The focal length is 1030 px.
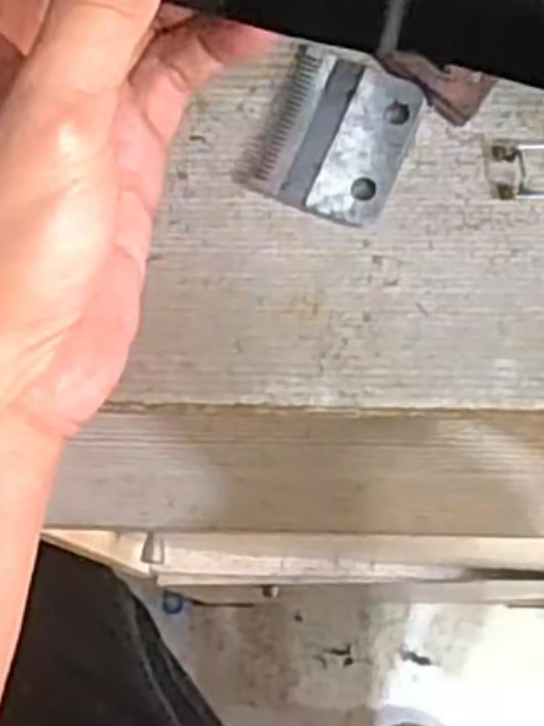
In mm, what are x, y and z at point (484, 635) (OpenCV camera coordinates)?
(234, 300, 1115)

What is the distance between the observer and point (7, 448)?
0.251 m

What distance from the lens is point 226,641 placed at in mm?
1140

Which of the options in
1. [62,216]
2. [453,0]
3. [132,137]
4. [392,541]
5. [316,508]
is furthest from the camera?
[392,541]

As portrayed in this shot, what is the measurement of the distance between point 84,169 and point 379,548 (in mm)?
617

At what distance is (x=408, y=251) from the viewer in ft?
0.942

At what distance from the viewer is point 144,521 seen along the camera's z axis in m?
0.547

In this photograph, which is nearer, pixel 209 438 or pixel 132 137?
pixel 132 137

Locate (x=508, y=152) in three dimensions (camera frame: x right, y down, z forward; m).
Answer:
(0.066, -0.059, 0.289)

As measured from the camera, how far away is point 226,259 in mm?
292

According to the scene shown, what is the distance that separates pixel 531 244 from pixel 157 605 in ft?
3.048

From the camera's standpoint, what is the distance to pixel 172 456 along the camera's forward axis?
0.556 m

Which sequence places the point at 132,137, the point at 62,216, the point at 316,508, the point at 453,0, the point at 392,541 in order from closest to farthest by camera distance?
1. the point at 62,216
2. the point at 453,0
3. the point at 132,137
4. the point at 316,508
5. the point at 392,541

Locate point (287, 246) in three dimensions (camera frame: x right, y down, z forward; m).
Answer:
(0.005, -0.033, 0.291)

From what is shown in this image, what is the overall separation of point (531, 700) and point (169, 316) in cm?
93.8

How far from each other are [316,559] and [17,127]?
0.632m

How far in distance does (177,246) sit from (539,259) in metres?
0.101

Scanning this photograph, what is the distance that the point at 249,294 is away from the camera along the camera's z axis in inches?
11.36

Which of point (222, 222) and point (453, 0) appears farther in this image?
point (222, 222)

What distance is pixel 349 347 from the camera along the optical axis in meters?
0.281

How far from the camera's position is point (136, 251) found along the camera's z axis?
0.276 m

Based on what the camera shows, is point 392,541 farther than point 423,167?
Yes

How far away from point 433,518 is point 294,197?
0.945 ft
